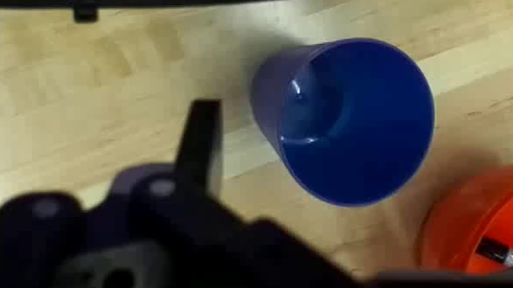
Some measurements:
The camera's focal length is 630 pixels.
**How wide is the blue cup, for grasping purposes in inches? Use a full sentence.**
To fit around the blue cup, the fingers should spread 3.5 inches.

